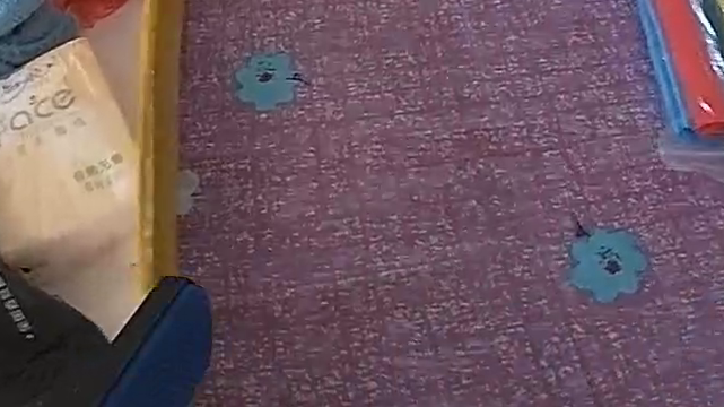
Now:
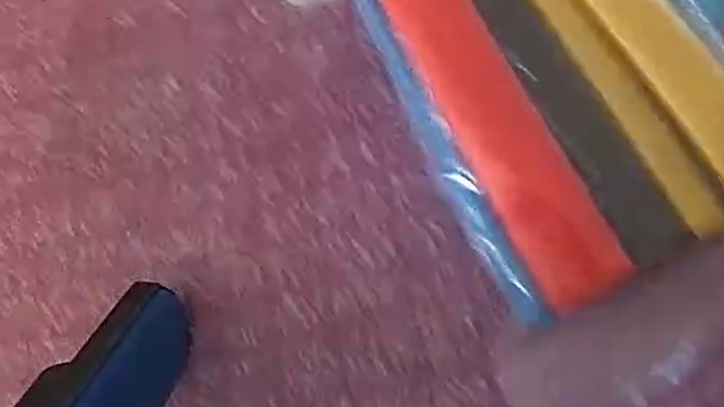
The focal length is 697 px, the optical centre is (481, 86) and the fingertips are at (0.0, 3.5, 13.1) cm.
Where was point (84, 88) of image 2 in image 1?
out of view
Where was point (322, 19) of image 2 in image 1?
out of view
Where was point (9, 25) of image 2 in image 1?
out of view
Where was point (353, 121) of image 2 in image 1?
[581, 22]
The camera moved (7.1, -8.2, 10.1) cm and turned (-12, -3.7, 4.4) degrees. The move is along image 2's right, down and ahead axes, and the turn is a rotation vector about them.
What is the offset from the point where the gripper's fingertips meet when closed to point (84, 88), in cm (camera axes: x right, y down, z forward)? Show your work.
Match in image 1: out of view, so can't triangulate
Estimated depth ≈ 13.2 cm
Right of the camera ≈ -8.5 cm
Down from the camera ≈ 0.0 cm
Offset = (right, down, depth) − fingertips = (-8.5, 0.0, 13.2) − (0.0, 3.5, 13.1) = (-8.5, -3.5, 0.1) cm
Would closing now pinch that exact spot? no
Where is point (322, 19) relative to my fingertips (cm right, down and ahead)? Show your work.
Match in image 1: out of view, so can't triangulate
Estimated depth ≈ 14.0 cm
Right of the camera = (x − centre x) × depth / focal length = (322 − 481) × 14.0 / 697 = -3.2 cm
Down from the camera = (y − centre y) × depth / focal length = (19 − 86) × 14.0 / 697 = -1.3 cm
Offset = (right, down, depth) − fingertips = (-3.2, -1.3, 14.0) − (0.0, 3.5, 13.1) = (-3.2, -4.8, 0.9) cm
Would closing now pinch that exact spot? no
